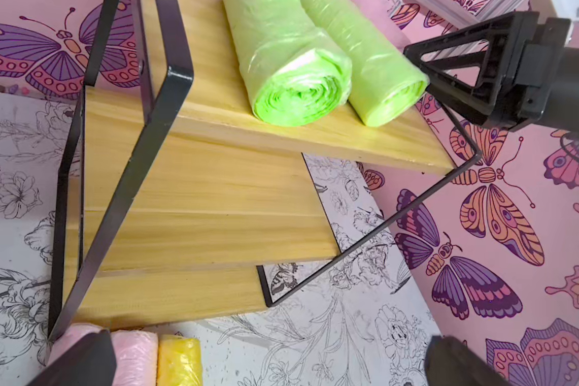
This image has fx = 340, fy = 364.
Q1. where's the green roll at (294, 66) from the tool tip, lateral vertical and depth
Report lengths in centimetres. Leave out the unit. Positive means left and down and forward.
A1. (-1.1, -4.8, 11.9)

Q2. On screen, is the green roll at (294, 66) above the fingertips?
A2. yes

